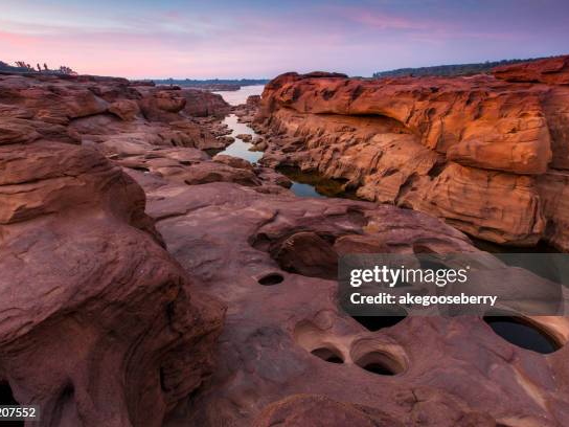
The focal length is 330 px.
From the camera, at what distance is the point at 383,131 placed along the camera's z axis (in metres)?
23.5

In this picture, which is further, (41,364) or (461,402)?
(461,402)

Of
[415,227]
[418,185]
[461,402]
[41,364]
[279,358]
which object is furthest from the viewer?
[418,185]

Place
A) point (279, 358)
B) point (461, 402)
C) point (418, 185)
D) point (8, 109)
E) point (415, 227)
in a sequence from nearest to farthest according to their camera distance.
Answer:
1. point (461, 402)
2. point (279, 358)
3. point (8, 109)
4. point (415, 227)
5. point (418, 185)

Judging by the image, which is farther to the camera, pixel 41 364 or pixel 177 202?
pixel 177 202

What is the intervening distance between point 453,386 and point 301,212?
6464 mm

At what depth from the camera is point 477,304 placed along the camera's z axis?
6977mm

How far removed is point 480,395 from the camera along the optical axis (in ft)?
15.8

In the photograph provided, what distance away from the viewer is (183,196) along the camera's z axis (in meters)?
11.6

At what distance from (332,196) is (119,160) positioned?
12352 millimetres

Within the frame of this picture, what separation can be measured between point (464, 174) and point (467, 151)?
1.35 meters

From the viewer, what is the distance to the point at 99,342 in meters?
3.46

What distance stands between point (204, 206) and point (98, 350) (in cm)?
770

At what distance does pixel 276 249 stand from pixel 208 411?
5.07 meters

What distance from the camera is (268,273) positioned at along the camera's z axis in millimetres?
7598

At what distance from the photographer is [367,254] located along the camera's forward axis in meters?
8.24

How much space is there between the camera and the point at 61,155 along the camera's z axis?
4.64 m

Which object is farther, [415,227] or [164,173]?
[164,173]

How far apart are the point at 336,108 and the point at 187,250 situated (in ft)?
71.0

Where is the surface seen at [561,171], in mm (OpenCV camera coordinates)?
(11687, -1795, 14047)

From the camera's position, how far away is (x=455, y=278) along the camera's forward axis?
7954mm

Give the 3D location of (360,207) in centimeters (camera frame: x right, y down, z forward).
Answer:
(254, -20, 1107)

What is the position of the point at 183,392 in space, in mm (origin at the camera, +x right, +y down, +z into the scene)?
(-1373, 2434, 4444)
